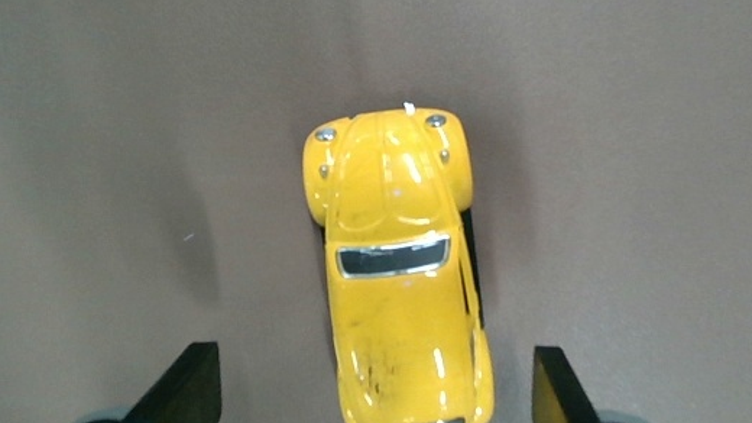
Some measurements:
Prompt: How should I move — left/right, up/down — so the gripper aims at the yellow beetle car at (388, 176) in cm? Answer in a sentence.
Response: In the wrist camera view, aligning the jaws with the yellow beetle car at (388, 176) takes a move of 0.3 centimeters to the right and 5.6 centimeters up.

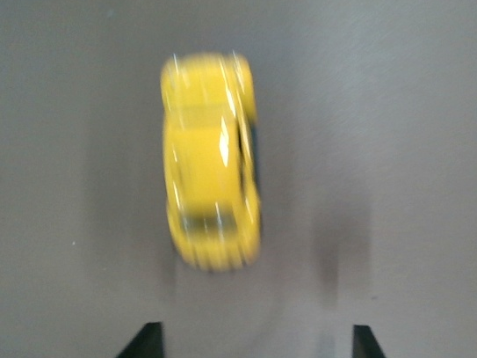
Prompt: How should I move — left/right, up/down — so the gripper aims at the yellow beetle car at (207, 87) in cm? Answer in a sentence.
Response: In the wrist camera view, aligning the jaws with the yellow beetle car at (207, 87) takes a move of 2.4 centimeters to the left and 11.6 centimeters up.

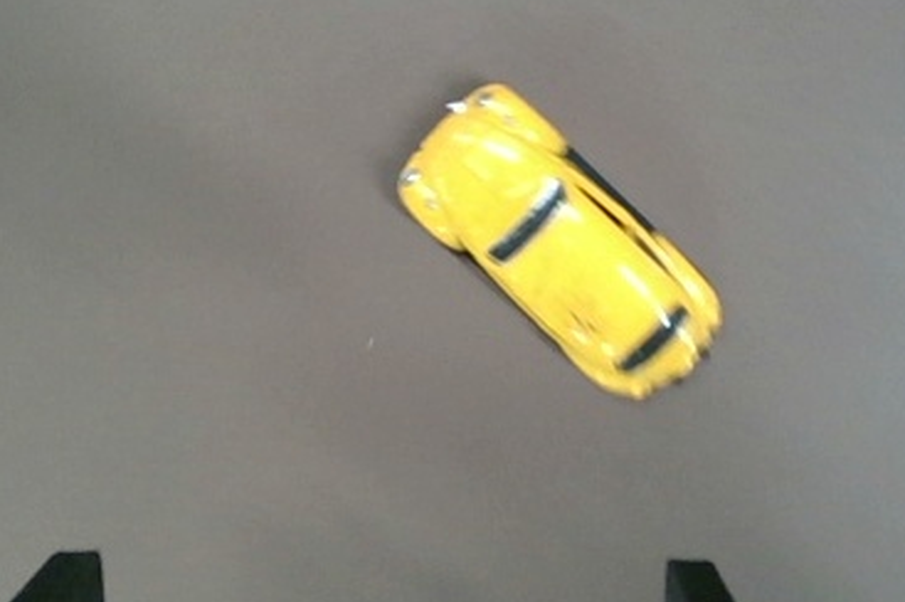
Prompt: How should I move — left/right, up/down — so the gripper aims at the yellow beetle car at (494, 183) in cm? Answer in a sentence.
Response: In the wrist camera view, aligning the jaws with the yellow beetle car at (494, 183) takes a move of 2.3 centimeters to the right and 6.0 centimeters up.

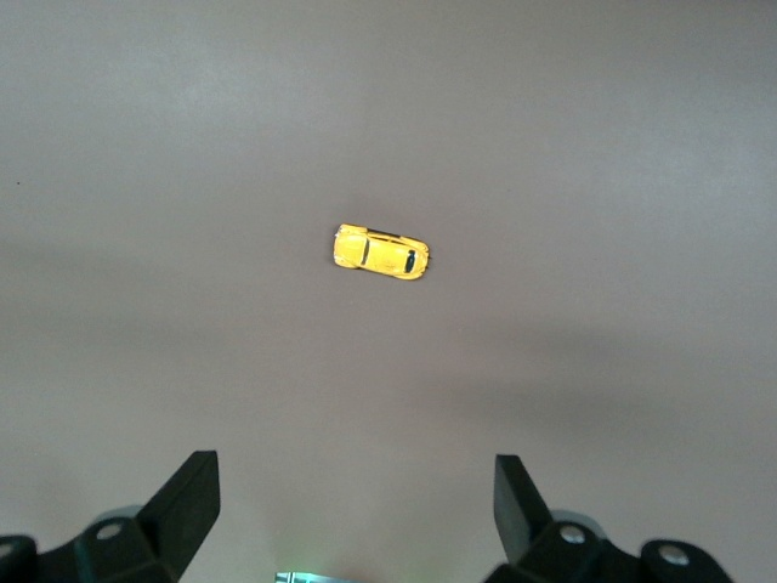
Prompt: How should I move — left/right, up/down — so the gripper aims at the yellow beetle car at (386, 254) in cm? Answer in a sentence.
Response: In the wrist camera view, aligning the jaws with the yellow beetle car at (386, 254) takes a move of 0.9 centimeters to the right and 6.1 centimeters up.

